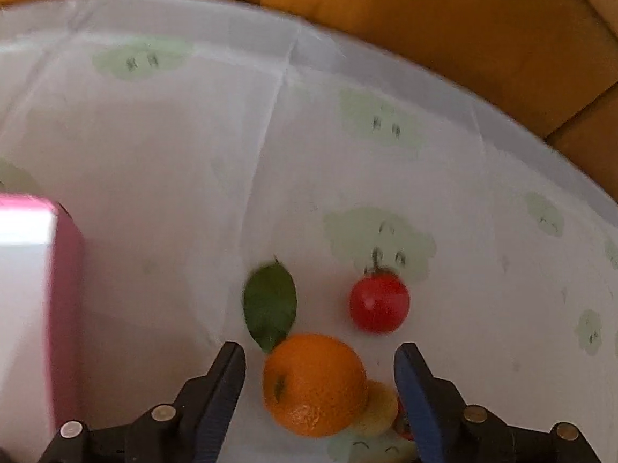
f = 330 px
- If this photo were turned upside down, would the green leaf show up to the left or right of the red fruit seen at 380,302?
[A] left
[B] right
- B
- If a pointer landed on the green leaf when it was meant for the red fruit seen at 380,302, which direction would correct it, right or left?
[A] left
[B] right
- B
- If you slide a sheet of paper up over the printed photo from its bottom edge, which of the large orange seen at 315,384 or the green leaf gets hidden first?
[A] the large orange
[B] the green leaf
- A
